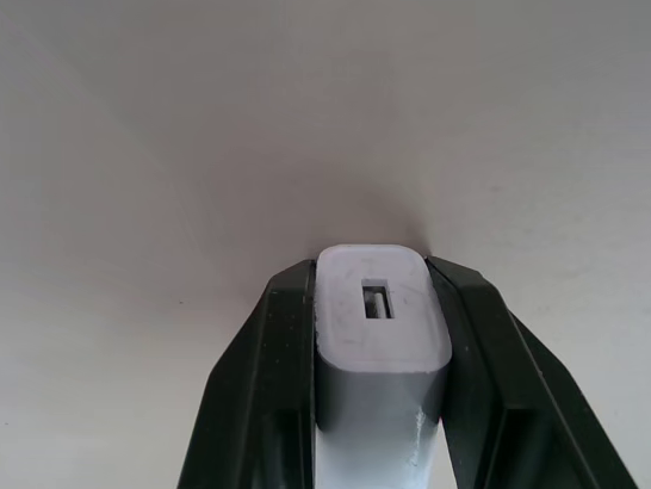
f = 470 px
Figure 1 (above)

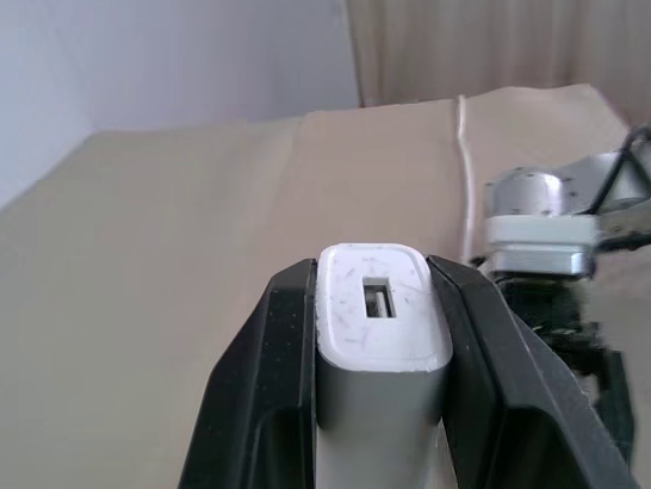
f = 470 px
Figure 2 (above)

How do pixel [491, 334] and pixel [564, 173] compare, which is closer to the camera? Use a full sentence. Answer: The nearer to the camera, of pixel [491, 334] and pixel [564, 173], is pixel [491, 334].
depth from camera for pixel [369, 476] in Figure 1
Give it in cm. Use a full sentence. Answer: Relative to the camera, pixel [369, 476] in Figure 1 sits at a depth of 8.5 cm.
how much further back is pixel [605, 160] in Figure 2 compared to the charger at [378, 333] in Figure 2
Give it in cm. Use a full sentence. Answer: With the charger at [378, 333] in Figure 2 set to zero depth, pixel [605, 160] in Figure 2 sits at 22.3 cm.
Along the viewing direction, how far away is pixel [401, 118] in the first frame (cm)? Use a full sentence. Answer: From the lens, pixel [401, 118] in the first frame is about 8.6 cm away.
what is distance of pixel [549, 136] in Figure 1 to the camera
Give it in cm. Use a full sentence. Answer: The distance from the camera to pixel [549, 136] in Figure 1 comes out to 8.9 cm.
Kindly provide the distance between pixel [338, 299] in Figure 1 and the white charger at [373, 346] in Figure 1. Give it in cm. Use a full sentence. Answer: The real-world distance between pixel [338, 299] in Figure 1 and the white charger at [373, 346] in Figure 1 is approximately 1.1 cm.
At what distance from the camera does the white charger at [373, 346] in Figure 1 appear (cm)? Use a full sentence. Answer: The white charger at [373, 346] in Figure 1 appears at a camera distance of 7.5 cm.
